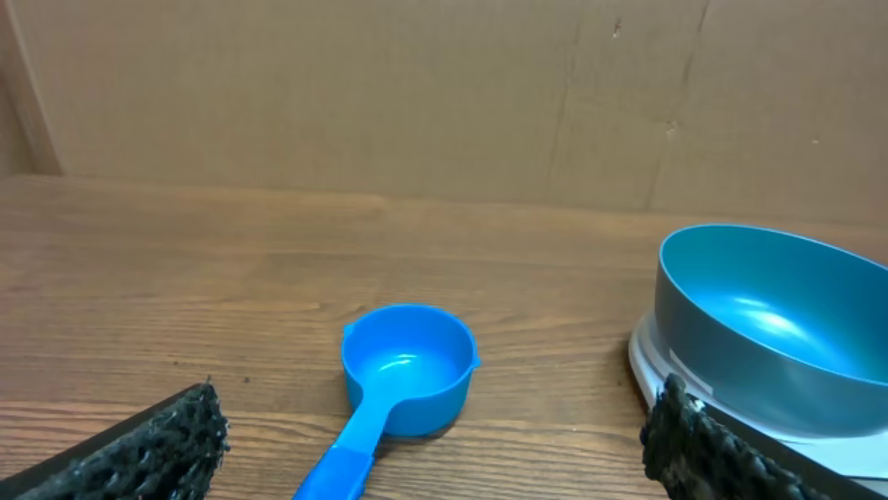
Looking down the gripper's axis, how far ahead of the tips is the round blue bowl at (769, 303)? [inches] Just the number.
8.9
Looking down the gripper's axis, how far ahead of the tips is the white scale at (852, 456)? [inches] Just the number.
4.6
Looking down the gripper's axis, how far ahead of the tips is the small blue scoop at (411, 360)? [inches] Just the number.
7.6
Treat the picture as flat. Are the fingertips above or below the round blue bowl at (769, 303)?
below
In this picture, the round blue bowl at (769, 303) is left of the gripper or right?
right
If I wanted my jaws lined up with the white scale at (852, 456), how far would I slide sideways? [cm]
right by 24.6
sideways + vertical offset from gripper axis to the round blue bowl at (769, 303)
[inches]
right by 10.1 and down by 4.7
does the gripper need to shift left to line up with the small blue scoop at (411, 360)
yes
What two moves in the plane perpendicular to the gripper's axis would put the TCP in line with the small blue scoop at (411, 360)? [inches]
left by 1.0 and down by 5.8
